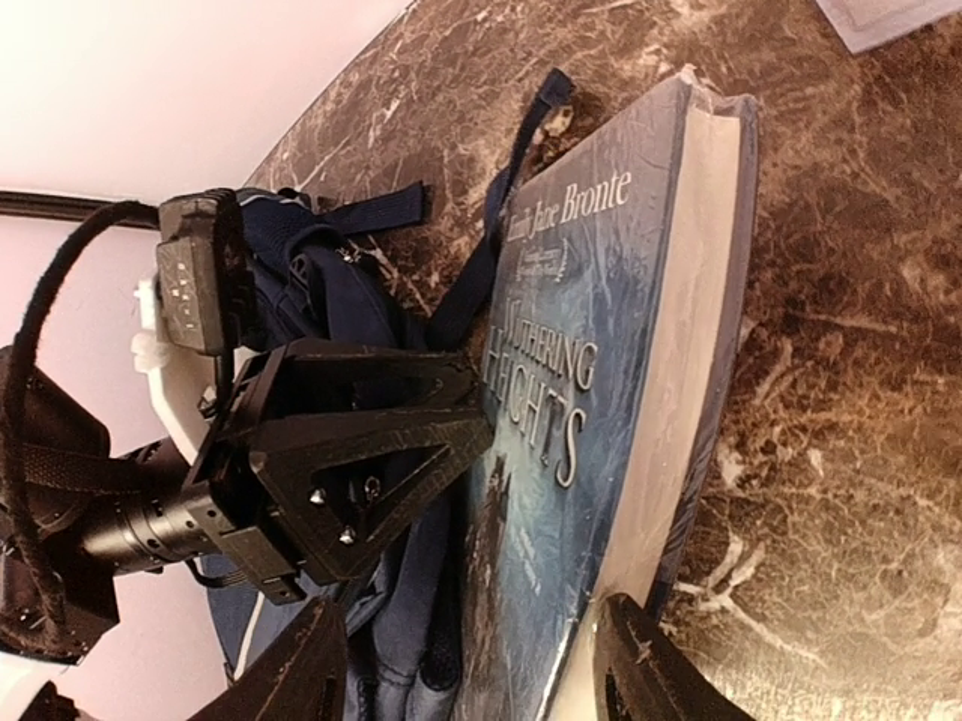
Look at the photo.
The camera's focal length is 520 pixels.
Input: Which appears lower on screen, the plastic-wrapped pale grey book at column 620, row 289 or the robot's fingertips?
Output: In the picture, the robot's fingertips appear lower than the plastic-wrapped pale grey book at column 620, row 289.
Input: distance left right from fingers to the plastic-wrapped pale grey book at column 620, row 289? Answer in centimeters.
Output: Roughly 3.0 centimeters right.
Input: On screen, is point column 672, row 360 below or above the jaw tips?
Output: In the picture, point column 672, row 360 is above the jaw tips.
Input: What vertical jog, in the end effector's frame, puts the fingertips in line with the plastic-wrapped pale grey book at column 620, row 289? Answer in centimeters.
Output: For the arm to point straight at the plastic-wrapped pale grey book at column 620, row 289, its up/down shift in the gripper's own frame is 5.7 centimeters up.
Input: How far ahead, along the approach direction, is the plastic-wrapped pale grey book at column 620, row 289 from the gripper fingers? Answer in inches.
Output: The plastic-wrapped pale grey book at column 620, row 289 is 1.4 inches ahead.
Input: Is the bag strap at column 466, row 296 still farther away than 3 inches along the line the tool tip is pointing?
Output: yes
